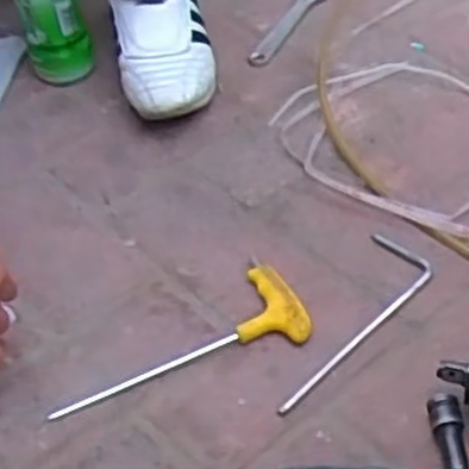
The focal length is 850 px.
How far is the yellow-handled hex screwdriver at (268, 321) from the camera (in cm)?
66.6
